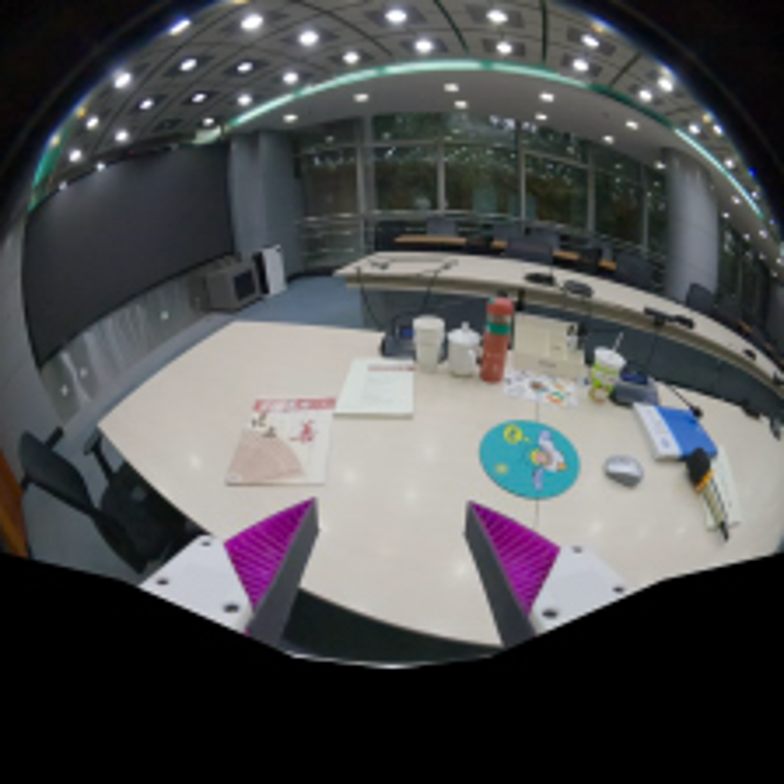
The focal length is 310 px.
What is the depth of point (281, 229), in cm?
444.1
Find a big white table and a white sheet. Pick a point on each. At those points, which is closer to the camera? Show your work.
Big white table: at (386, 474), depth: about 56.0 cm
White sheet: at (376, 390), depth: about 77.3 cm
Depths: 56.0 < 77.3
Closer to the camera: big white table
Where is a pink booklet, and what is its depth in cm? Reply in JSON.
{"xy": [285, 439], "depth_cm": 64.3}
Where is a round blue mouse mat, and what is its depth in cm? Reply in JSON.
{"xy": [530, 456], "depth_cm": 56.7}
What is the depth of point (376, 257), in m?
2.443
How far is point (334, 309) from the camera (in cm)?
346.7
